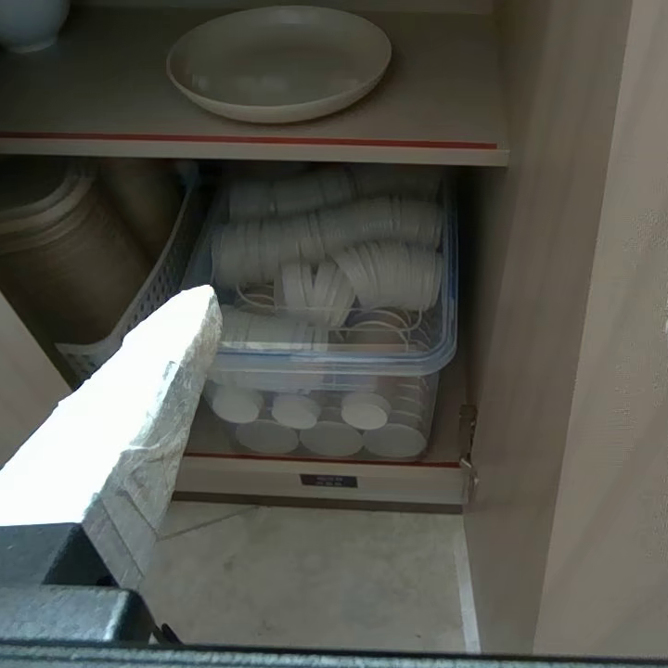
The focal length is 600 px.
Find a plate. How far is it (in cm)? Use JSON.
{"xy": [274, 63], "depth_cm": 59.7}
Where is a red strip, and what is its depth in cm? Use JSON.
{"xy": [150, 137], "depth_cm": 50.7}
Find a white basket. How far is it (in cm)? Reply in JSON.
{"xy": [84, 355], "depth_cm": 64.2}
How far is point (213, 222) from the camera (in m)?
0.743
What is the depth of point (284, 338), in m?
0.638
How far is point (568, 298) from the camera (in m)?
0.305
